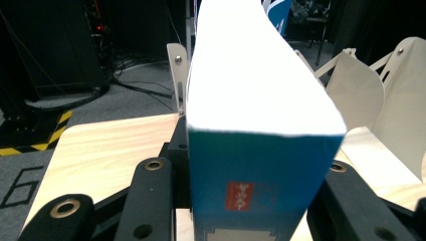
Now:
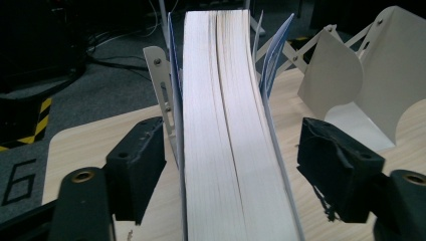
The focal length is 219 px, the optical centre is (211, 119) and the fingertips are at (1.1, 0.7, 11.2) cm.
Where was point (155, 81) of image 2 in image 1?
[172, 79]
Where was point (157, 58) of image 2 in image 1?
[178, 56]
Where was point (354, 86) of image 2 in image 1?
[374, 106]
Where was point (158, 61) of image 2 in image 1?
[179, 59]
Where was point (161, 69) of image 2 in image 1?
[181, 68]
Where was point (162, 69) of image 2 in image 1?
[182, 69]
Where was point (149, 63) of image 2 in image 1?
[171, 61]
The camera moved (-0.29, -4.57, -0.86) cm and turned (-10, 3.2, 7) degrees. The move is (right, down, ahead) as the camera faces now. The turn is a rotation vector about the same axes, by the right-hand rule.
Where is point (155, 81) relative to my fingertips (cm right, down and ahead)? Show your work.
Same point in image 1: (172, 79)
Lens distortion: small
With the camera's turn undone = (172, 79) rotated by (10, -3.2, -7) degrees = (150, 43)
Parallax in y = 43 - 81 = -38 px
Pixels from centre = 43 - 119 = -76 px
Depth = (focal length * move down - pixels from centre * move ahead) / parallax = (219 * (-4.57) - (-76) * (-0.86)) / (-38) = (-1000.83 - 65.36) / (-38) = -1066.19 / (-38) = 28.1 cm
Right of the camera = (x - centre x) * depth / focal length = (155 - 211) * 28.1 / 219 = -7.2 cm
Down from the camera = (y - centre y) * depth / focal length = (81 - 119) * 28.1 / 219 = -4.9 cm
Offset = (right, down, depth) - fingertips = (-7.2, -4.9, 28.1) - (1.1, 0.7, 11.2) = (-8.3, -5.6, 16.9) cm
Between the fingers? no
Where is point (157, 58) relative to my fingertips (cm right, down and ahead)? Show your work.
Same point in image 1: (178, 56)
Lens distortion: small
With the camera's turn undone = (178, 56) rotated by (10, -3.2, -7) degrees = (152, 17)
Parallax in y = 17 - 58 = -41 px
Pixels from centre = 17 - 119 = -102 px
Depth = (focal length * move down - pixels from centre * move ahead) / parallax = (219 * (-4.57) - (-102) * (-0.86)) / (-41) = (-1000.83 - 87.72) / (-41) = -1088.55 / (-41) = 26.5 cm
Right of the camera = (x - centre x) * depth / focal length = (157 - 211) * 26.5 / 219 = -6.5 cm
Down from the camera = (y - centre y) * depth / focal length = (58 - 119) * 26.5 / 219 = -7.4 cm
Offset = (right, down, depth) - fingertips = (-6.5, -7.4, 26.5) - (1.1, 0.7, 11.2) = (-7.6, -8.1, 15.3) cm
Between the fingers? no
